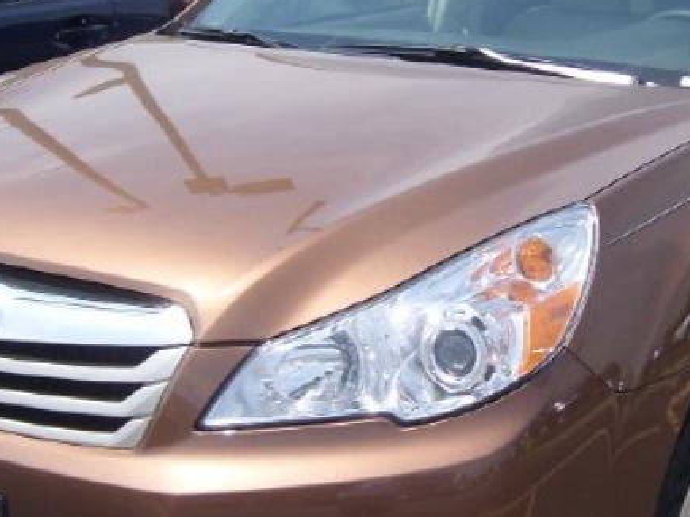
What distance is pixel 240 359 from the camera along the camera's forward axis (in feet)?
8.77

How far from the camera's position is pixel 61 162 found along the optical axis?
10.5ft

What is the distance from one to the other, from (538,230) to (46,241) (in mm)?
827

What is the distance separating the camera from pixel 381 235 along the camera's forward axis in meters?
2.82

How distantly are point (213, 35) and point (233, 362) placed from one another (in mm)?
1778

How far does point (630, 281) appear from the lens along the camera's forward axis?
2.88 meters

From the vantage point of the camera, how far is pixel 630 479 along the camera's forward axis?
282cm

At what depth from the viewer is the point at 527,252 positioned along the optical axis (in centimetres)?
282

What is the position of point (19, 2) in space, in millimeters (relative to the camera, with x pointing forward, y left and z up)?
(5873, 1110, 877)

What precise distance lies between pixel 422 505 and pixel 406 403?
0.17 m

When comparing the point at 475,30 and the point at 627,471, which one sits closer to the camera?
the point at 627,471

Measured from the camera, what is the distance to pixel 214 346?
2679mm

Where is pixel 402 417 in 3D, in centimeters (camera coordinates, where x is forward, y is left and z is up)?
(265, -9, -25)

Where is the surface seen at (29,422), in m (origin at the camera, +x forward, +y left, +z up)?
(2.78, 0.51, -0.27)

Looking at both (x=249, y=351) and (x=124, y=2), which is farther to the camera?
(x=124, y=2)

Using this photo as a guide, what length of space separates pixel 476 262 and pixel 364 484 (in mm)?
438

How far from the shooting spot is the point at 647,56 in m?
3.76

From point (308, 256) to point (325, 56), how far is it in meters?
1.25

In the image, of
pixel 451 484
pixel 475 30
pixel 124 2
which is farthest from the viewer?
pixel 124 2

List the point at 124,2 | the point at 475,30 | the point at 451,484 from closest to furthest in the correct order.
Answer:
the point at 451,484
the point at 475,30
the point at 124,2

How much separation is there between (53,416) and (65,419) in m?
0.02

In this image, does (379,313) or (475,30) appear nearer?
(379,313)

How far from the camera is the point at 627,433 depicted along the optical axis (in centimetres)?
280
